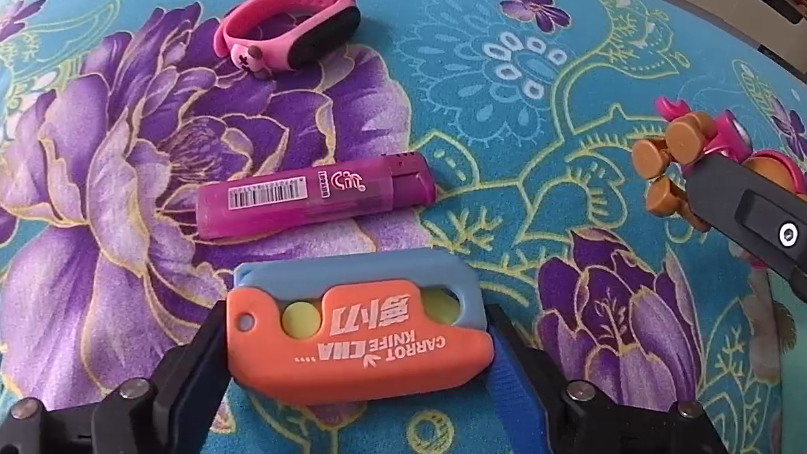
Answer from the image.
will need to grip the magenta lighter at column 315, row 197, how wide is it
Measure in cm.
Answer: 1.9 cm
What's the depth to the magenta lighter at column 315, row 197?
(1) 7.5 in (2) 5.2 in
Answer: 2
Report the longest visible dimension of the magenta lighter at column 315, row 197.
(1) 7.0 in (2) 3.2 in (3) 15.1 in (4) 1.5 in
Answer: 2
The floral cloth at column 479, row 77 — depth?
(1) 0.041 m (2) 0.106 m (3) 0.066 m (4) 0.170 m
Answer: 4
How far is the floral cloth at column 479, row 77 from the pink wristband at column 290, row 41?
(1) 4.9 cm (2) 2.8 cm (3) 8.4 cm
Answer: 3
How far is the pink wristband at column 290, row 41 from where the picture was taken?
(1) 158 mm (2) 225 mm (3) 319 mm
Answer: 1
